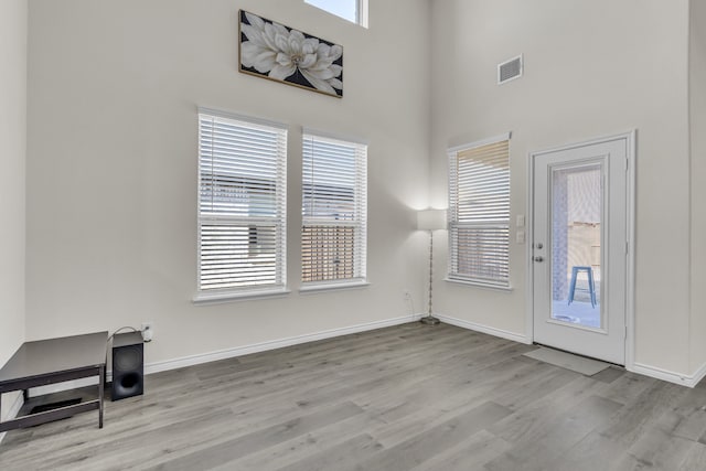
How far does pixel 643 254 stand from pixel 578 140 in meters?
1.20

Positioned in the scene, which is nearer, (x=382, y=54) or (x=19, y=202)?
(x=19, y=202)

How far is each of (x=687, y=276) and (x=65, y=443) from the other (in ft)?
14.7

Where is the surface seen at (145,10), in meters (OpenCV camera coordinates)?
(-1.77, -1.92, 3.09)

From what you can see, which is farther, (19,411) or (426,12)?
(426,12)

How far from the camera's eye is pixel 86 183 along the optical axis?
2865 millimetres

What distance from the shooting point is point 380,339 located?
13.6 feet

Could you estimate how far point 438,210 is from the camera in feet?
15.4

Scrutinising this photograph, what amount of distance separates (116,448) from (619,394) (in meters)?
3.43

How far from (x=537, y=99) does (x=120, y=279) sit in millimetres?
4393

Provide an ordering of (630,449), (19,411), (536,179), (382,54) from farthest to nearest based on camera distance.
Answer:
(382,54) → (536,179) → (19,411) → (630,449)

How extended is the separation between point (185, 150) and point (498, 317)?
12.4 feet

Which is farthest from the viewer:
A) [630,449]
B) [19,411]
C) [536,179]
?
[536,179]

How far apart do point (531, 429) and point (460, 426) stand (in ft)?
1.41

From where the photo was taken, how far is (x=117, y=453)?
2.00 m

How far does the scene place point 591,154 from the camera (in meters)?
3.43

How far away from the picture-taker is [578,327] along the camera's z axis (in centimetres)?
356

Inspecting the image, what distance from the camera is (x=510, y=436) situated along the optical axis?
7.17 feet

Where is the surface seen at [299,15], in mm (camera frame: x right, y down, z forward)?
(-579, -2376, 3920)

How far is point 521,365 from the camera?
3.34 m

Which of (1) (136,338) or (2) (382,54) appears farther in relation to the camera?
(2) (382,54)

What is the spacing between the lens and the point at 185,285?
129 inches

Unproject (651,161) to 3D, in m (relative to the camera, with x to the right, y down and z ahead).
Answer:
(2.52, -0.63, 3.06)
